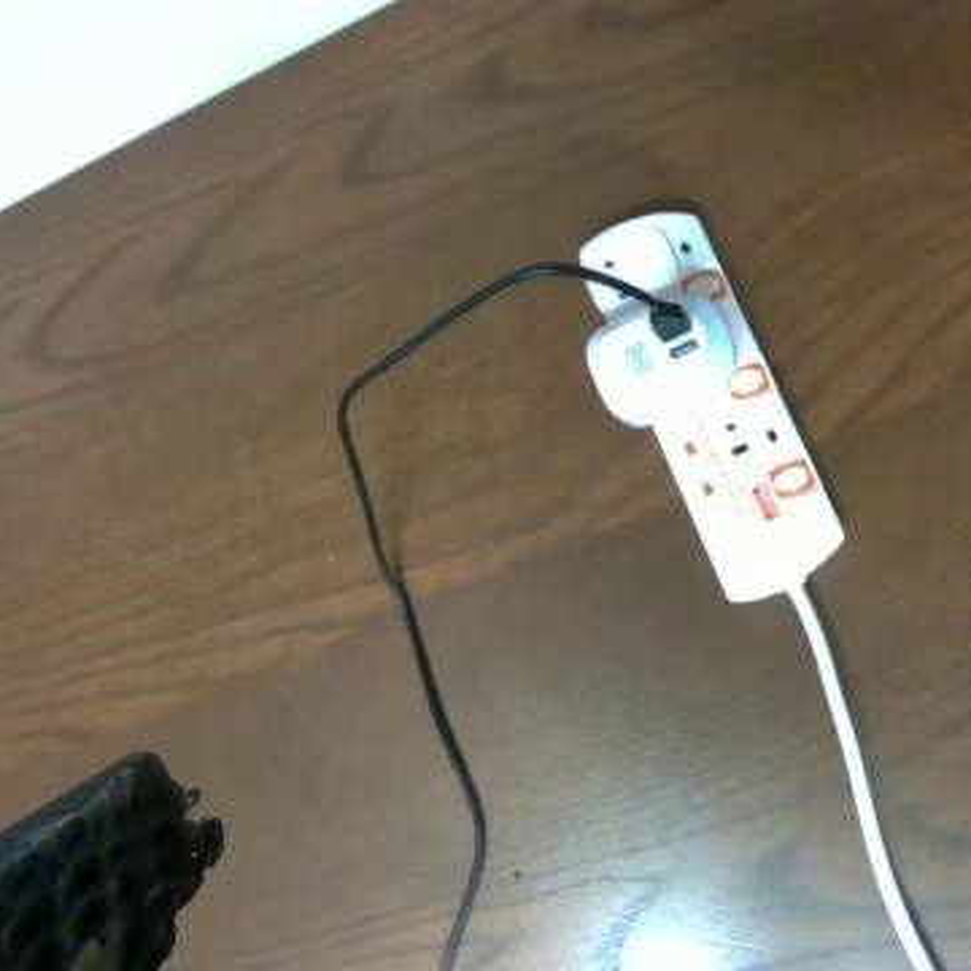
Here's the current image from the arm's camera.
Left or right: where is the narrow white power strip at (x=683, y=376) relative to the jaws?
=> right
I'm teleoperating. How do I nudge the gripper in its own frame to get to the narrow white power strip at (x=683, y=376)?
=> right 1.6 inches; down 2.2 inches; forward 12.9 inches
